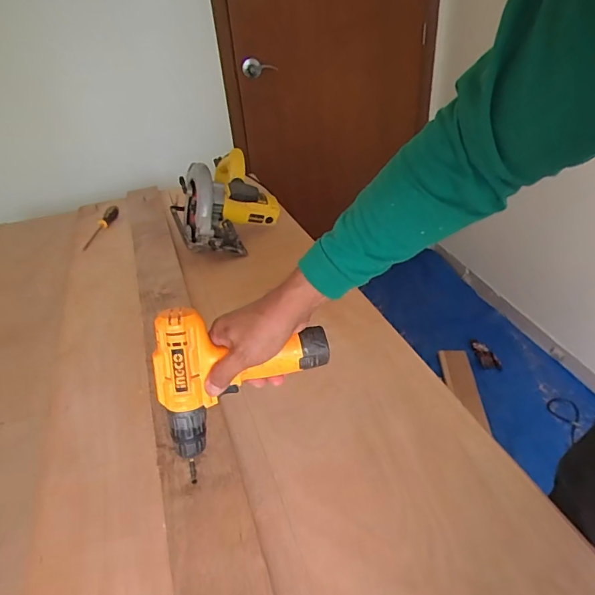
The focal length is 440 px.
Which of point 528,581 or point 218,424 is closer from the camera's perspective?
point 528,581

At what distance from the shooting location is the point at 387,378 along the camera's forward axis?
721 mm

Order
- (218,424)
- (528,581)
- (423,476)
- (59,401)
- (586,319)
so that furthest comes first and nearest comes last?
(586,319)
(59,401)
(218,424)
(423,476)
(528,581)

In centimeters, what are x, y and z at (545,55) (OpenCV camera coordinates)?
(15.4, -15.0, 27.0)

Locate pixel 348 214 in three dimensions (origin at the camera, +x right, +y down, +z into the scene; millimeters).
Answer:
(53, -86, 450)

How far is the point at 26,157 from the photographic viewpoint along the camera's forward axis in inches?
47.97

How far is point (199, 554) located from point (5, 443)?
0.394 m

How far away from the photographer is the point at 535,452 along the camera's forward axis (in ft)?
4.403

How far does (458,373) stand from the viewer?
65.10 inches

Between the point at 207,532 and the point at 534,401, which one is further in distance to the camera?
the point at 534,401

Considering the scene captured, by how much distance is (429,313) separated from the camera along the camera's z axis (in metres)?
1.845

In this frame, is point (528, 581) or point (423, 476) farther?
point (423, 476)

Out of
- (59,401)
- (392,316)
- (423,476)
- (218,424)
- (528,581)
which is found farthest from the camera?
(392,316)

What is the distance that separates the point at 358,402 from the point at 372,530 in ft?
0.670

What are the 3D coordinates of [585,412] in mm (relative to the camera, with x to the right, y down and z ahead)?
(956, 381, 1448)

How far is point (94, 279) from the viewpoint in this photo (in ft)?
3.289

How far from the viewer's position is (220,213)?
1.069 meters

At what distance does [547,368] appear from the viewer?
1.608 m

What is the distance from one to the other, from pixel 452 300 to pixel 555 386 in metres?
0.527

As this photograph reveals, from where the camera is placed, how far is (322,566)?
484mm

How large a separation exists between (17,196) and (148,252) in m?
0.636

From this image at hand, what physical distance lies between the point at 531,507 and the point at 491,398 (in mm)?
1144

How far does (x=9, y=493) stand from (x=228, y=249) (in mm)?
657
